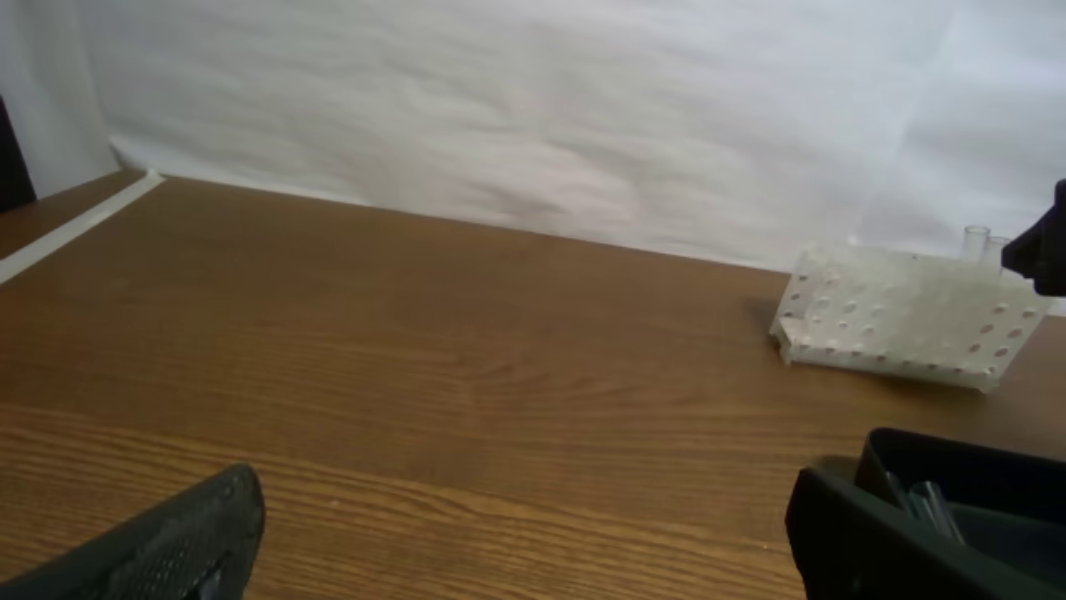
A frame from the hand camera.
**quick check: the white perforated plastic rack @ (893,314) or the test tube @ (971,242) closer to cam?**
the white perforated plastic rack

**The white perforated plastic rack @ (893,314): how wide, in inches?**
~4.0 in

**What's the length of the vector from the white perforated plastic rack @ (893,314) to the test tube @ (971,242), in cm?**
~24.2 cm

